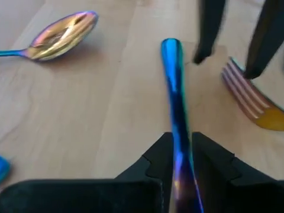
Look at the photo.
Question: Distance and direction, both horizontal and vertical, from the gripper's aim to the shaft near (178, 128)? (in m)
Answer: left: 0.003, then up: 0.000

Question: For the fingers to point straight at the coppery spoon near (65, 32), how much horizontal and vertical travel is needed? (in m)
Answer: left: 0.090, then up: 0.060

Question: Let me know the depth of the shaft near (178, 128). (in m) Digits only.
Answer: 0.125

